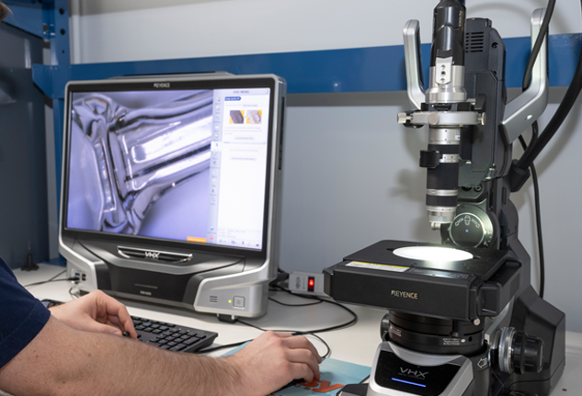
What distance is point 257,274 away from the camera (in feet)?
4.02

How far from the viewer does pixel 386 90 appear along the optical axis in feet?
4.37

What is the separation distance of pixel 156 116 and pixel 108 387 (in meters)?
0.72

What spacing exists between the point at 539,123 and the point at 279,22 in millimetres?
665

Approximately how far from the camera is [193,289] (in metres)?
1.26

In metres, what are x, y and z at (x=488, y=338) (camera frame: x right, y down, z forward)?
(0.26, 0.19, 0.83)

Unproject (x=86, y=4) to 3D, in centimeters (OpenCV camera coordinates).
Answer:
(-62, -59, 177)

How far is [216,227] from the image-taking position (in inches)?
50.4

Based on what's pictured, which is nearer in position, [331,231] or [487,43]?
[487,43]

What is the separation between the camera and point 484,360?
82cm

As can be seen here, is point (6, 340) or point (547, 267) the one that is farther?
point (547, 267)

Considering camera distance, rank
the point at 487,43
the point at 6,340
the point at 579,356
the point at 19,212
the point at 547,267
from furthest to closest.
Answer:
the point at 19,212, the point at 547,267, the point at 579,356, the point at 487,43, the point at 6,340

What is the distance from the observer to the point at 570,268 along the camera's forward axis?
4.42ft

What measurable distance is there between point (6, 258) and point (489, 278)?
4.43ft

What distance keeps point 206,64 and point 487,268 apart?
0.97 meters

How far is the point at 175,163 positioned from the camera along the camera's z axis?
4.33 feet

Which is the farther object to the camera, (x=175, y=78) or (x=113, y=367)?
(x=175, y=78)

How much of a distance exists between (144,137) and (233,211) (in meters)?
0.28

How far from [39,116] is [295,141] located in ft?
2.57

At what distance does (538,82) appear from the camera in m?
1.00

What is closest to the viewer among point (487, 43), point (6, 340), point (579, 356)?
point (6, 340)

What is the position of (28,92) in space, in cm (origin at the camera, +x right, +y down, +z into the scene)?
(-77, -31, 168)

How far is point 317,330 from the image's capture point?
4.01 feet
